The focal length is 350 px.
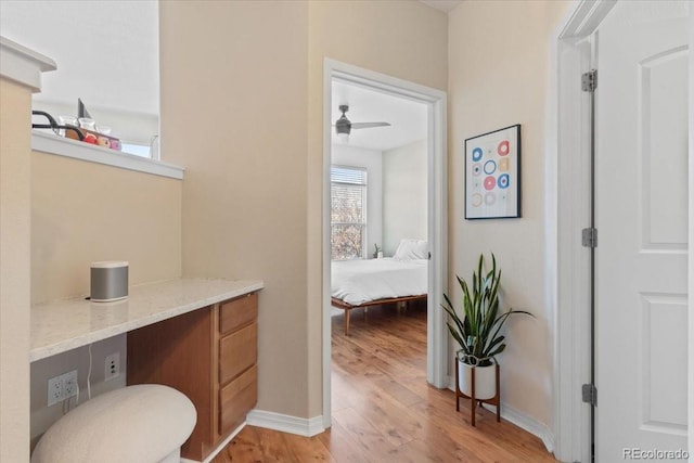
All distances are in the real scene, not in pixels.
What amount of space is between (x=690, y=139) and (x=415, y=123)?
4543mm

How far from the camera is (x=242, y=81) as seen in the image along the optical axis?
6.57 feet

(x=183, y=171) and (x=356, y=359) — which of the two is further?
(x=356, y=359)

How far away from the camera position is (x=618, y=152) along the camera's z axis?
4.89 ft

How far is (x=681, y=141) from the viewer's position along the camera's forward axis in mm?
1306

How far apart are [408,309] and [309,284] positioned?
10.0 ft

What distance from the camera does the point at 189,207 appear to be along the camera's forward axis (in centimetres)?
209

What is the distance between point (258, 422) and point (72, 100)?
16.3ft

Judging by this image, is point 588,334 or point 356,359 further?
point 356,359

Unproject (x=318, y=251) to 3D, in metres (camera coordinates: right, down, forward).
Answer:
(-0.16, 0.11, 1.94)

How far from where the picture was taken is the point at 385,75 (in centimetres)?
218

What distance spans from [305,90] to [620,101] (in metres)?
1.48

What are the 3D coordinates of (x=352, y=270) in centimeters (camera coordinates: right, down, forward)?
(8, 49, 435)

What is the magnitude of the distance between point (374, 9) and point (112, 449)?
249 cm

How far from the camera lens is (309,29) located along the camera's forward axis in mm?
1885

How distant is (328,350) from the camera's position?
197 centimetres

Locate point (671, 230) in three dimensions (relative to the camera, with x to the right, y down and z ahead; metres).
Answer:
(1.25, 0.00, 1.33)

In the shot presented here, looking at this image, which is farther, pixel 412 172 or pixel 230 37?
pixel 412 172

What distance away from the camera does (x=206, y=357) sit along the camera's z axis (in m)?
1.59

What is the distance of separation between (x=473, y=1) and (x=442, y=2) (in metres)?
0.21

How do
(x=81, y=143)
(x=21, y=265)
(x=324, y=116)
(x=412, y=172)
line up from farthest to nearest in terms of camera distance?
(x=412, y=172) → (x=324, y=116) → (x=81, y=143) → (x=21, y=265)

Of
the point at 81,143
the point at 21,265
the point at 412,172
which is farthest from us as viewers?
the point at 412,172

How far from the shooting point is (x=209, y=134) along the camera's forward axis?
6.77ft
